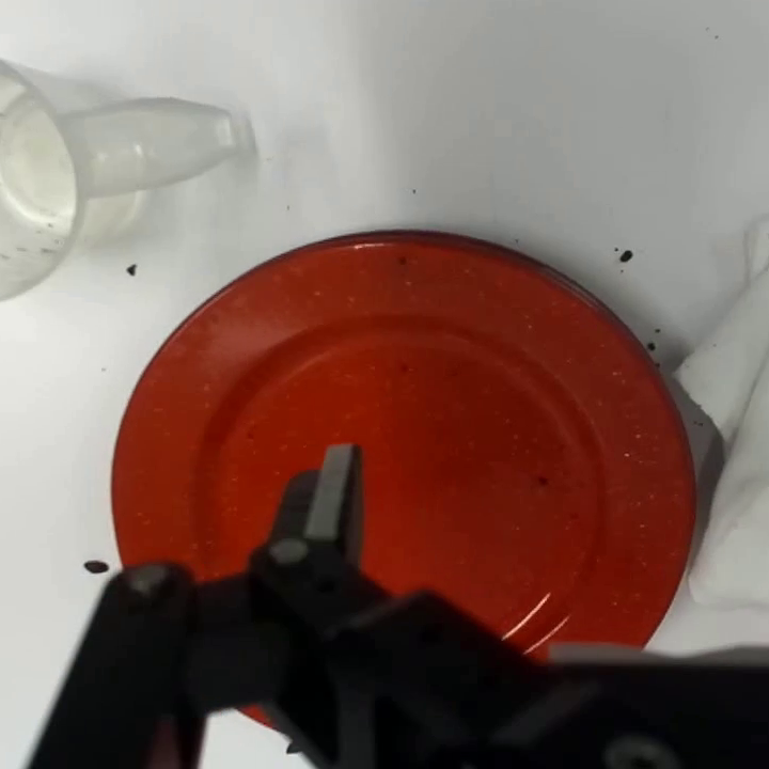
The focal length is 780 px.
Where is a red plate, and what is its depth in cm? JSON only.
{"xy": [399, 343], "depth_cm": 33.9}
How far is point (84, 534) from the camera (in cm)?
38.7
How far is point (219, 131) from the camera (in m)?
0.279
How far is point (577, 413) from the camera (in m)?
0.342
